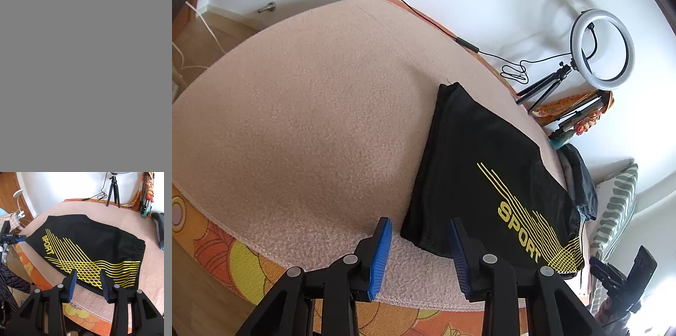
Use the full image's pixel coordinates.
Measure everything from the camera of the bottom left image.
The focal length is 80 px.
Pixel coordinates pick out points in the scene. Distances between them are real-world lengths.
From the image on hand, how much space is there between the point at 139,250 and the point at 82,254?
17.9cm

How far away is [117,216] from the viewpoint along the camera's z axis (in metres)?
0.32

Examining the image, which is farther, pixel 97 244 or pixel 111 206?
pixel 111 206

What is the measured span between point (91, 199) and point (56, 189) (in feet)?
1.25

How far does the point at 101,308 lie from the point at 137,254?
183mm

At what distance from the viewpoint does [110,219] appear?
31.6 cm

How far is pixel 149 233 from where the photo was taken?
9.58 inches

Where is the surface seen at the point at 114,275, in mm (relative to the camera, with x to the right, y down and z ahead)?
(81, 55, 180)

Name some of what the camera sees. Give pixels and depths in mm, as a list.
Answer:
- orange sheet [87, 316]: 137 mm
- tripod [115, 189]: 297 mm
- pink blanket [150, 279]: 154 mm

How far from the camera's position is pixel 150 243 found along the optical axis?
8.60 inches

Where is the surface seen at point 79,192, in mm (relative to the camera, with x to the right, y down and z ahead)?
(-28, -503, 490)

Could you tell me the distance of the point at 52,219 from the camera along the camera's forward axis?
379 mm

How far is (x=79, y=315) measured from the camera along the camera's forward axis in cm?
14.2

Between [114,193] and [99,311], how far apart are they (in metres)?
0.54

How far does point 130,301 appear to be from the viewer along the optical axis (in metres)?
0.06

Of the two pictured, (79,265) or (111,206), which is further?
(111,206)

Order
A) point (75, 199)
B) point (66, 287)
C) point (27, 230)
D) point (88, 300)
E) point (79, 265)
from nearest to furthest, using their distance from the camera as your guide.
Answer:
1. point (66, 287)
2. point (88, 300)
3. point (79, 265)
4. point (27, 230)
5. point (75, 199)

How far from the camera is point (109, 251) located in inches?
8.58
